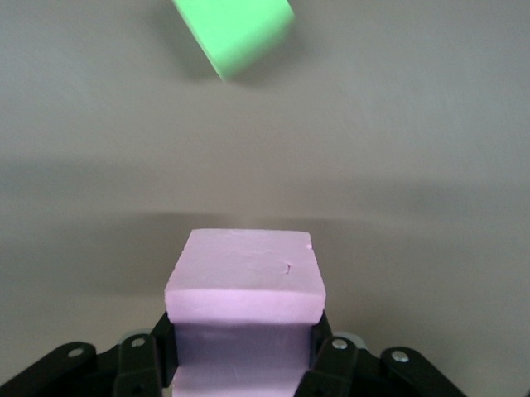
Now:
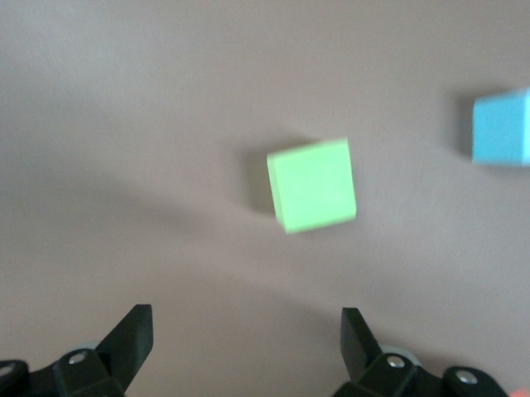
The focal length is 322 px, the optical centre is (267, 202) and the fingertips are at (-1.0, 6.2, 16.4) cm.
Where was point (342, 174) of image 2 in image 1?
out of view
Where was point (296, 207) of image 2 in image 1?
[211, 23]
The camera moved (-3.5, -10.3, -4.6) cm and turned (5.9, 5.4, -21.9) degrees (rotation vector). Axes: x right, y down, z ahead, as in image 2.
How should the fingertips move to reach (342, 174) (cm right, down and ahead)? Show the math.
Match in image 1: out of view, so can't triangulate
Depth ≈ 24.8 cm
Right of the camera = (x - centre x) * depth / focal length = (342 - 267) * 24.8 / 322 = 5.8 cm
Down from the camera = (y - centre y) * depth / focal length = (174 - 202) * 24.8 / 322 = -2.2 cm
From the fingertips = (right, down, depth) - fingertips = (5.8, -2.2, 24.8) - (-1.0, 6.2, 16.4) = (6.8, -8.4, 8.4) cm
Between the fingers? no
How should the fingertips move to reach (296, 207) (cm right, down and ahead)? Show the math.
Match in image 1: (211, 23)
Lens distortion: small
Corrected for the turn = (211, 23) rotated by (-5.9, -5.4, 21.9) degrees = (246, 49)
Parallax in y = 49 - 207 = -158 px
Pixels from centre = 49 - 202 = -153 px
Depth = (focal length * move down - pixels from centre * move ahead) / parallax = (322 * (-10.3) - (-153) * (-4.6)) / (-158) = (-3316.6 - 703.8) / (-158) = -4020.4 / (-158) = 25.4 cm
Right of the camera = (x - centre x) * depth / focal length = (296 - 267) * 25.4 / 322 = 2.3 cm
Down from the camera = (y - centre y) * depth / focal length = (207 - 202) * 25.4 / 322 = 0.4 cm
From the fingertips = (right, down, depth) - fingertips = (2.3, 0.4, 25.4) - (-1.0, 6.2, 16.4) = (3.3, -5.8, 9.0) cm
Between the fingers? no
